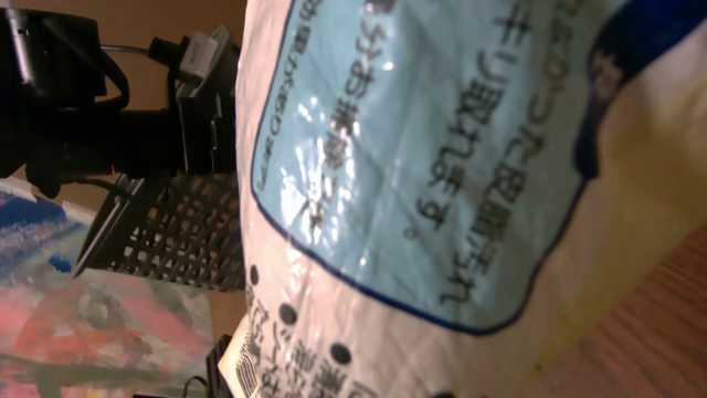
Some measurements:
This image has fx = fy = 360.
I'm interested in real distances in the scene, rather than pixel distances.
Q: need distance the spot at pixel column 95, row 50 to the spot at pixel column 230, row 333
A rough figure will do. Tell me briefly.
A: roughly 54 centimetres
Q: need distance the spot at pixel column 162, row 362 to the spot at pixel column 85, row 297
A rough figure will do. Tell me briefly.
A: roughly 29 centimetres
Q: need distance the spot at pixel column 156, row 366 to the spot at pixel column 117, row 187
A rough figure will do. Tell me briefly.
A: roughly 81 centimetres
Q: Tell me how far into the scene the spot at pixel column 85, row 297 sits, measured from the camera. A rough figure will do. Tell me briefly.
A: Around 91 centimetres.
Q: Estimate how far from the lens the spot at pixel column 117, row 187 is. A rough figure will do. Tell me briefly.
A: Maybe 47 centimetres.
